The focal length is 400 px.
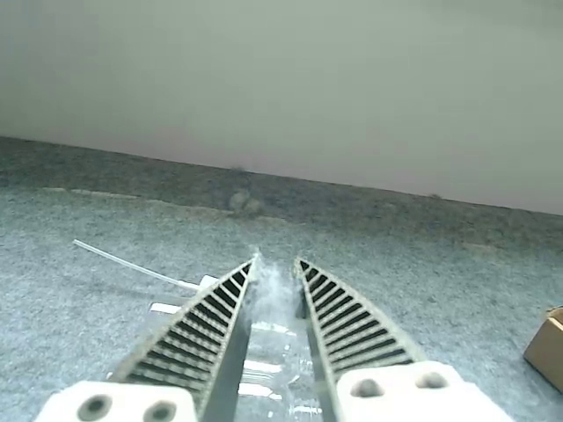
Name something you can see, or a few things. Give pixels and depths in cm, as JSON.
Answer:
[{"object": "pale wall", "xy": [281, 87], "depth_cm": 42.5}]

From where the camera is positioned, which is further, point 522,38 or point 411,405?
point 522,38

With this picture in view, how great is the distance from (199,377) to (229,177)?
15.02 inches

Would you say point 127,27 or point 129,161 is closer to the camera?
point 127,27

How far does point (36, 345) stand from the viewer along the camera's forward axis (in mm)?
240

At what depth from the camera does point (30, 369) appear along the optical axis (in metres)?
0.227

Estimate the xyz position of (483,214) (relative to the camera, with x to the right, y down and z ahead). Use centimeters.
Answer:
(24.0, 0.6, 47.3)

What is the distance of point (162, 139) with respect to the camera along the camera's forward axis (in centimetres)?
45.9

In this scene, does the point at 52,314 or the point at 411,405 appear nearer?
the point at 411,405

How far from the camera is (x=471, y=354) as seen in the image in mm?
287

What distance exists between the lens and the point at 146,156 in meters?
0.471

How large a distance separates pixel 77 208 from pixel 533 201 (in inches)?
20.27

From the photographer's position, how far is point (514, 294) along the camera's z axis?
35.5 cm

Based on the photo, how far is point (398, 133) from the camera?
0.450 meters

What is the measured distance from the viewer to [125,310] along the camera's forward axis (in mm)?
273

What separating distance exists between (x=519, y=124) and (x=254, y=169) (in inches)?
11.85

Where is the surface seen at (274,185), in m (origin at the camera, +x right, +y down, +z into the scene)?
(-0.007, -0.028, 0.459)

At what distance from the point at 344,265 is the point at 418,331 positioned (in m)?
0.083
